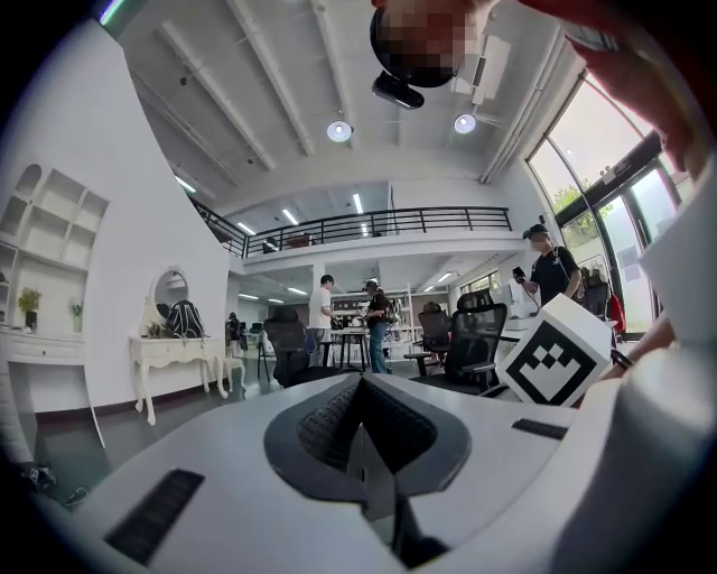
**Question:** The surface at (225,367) is how far from the camera? [feet] Answer in JSON.
**Answer:** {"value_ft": 5.9}

**Question:** Give the depth of the surface at (223,313) relative to the camera. [feet] Answer in JSON.
**Answer:** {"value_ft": 7.4}

**Question:** How far apart, point to point, are the surface at (223,313) and the surface at (225,367)? [feet] Answer in JSON.
**Answer:** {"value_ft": 2.9}

